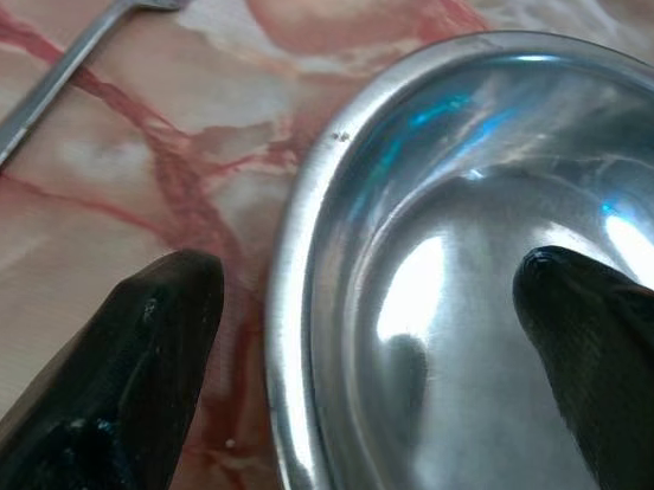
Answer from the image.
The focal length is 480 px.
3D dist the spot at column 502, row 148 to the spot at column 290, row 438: 111 mm
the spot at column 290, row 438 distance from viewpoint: 72 mm
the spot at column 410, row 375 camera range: 121 mm
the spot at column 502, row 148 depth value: 146 mm
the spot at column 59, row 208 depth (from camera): 122 mm
